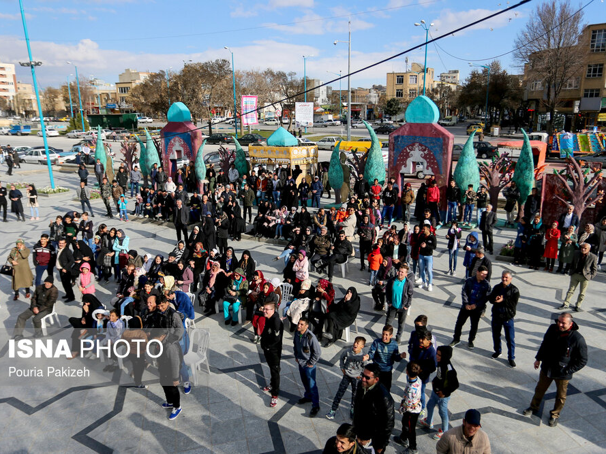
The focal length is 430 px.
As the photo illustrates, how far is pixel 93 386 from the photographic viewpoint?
7.05 metres

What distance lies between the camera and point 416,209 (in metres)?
15.3

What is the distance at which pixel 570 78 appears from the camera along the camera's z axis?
42602 mm

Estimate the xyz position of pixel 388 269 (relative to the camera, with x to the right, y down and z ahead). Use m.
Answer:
(1.90, 0.93, 9.36)

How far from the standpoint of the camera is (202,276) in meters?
9.84

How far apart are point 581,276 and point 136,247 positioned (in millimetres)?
12270

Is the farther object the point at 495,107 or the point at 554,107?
the point at 495,107

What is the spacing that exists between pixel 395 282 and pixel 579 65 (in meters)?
44.7

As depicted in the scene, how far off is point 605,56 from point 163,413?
51.6 meters

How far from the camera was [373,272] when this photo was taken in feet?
34.3

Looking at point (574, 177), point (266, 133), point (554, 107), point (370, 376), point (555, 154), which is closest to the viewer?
point (370, 376)

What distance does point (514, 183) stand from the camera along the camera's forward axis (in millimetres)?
15187

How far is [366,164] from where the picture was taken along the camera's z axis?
17.1m

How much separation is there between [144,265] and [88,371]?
3127 mm

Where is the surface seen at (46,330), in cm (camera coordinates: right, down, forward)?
(-522, 211, 879)

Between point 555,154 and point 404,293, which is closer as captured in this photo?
point 404,293

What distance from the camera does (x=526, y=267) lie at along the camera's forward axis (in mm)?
11293

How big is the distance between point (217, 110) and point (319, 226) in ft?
174

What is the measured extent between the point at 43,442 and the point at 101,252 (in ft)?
19.2

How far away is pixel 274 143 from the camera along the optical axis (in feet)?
70.7

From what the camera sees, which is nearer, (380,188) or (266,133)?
(380,188)

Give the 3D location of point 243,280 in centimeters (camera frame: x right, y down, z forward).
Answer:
(-124, 112, 884)

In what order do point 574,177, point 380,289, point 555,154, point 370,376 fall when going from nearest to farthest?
point 370,376, point 380,289, point 574,177, point 555,154
